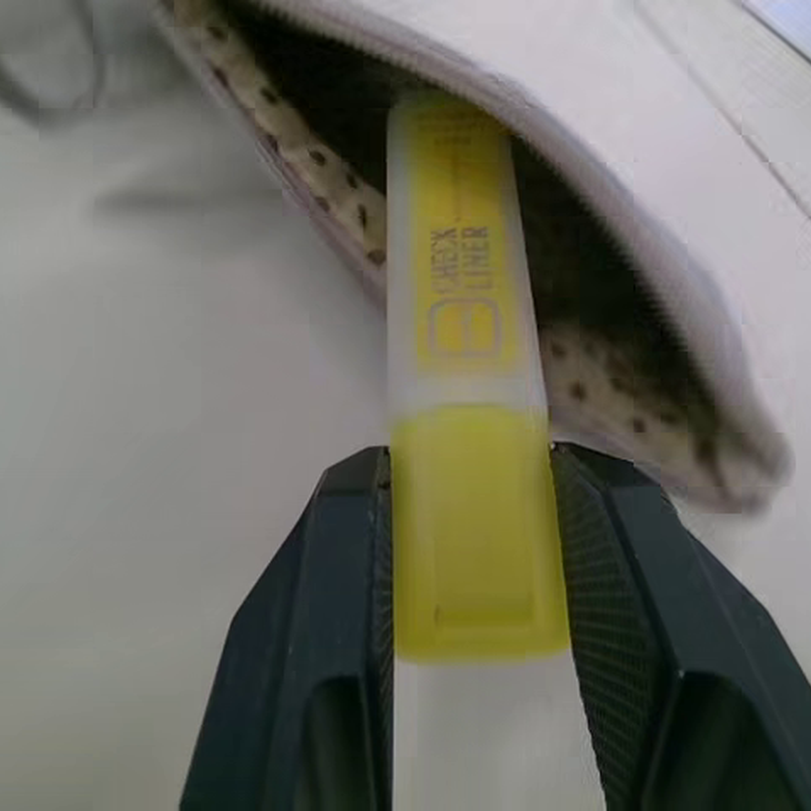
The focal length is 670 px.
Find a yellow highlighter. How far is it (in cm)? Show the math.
Location: (468, 387)
Edge pixels: (388, 379), (540, 373)
Size in pixels = √((540 − 388)² + (379 − 373)²) = 152 px
Actual size ≈ 2.3 cm
Distance from the camera = focal length × actual size / size in pixels = 670 × 2.3 / 152 = 10.1 cm
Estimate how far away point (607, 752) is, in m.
0.07
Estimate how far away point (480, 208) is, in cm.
11.8
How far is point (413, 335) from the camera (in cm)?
10.7
